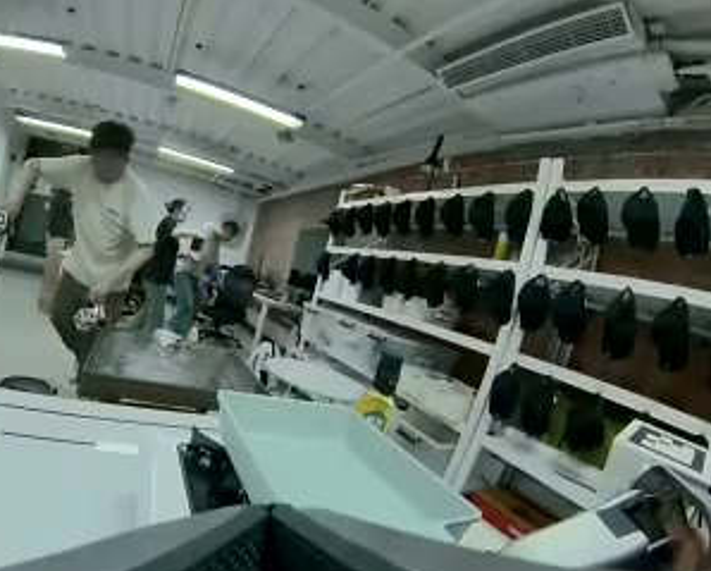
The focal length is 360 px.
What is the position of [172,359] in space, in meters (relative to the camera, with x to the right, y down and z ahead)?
(-0.669, 0.269, 1.197)

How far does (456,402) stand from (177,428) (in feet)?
5.913

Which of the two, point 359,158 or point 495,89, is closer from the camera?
point 495,89

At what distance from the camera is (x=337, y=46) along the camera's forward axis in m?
2.677

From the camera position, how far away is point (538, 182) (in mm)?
1845

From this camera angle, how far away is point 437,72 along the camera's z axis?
2.405m

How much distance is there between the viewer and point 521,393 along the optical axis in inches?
63.53

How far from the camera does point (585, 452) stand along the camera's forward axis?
1.369m

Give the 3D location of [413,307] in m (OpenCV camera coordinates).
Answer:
(0.392, 0.140, 2.466)

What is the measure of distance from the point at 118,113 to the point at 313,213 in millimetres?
3062

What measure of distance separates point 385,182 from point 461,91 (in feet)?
5.395

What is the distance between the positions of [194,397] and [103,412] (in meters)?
0.570

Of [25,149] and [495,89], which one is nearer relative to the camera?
[495,89]

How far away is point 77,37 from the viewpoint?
8.300 ft

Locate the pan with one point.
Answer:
(313,455)

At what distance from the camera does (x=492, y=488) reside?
2.006 meters

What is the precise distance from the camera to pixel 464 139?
3.067 meters

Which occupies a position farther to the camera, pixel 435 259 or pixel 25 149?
pixel 25 149
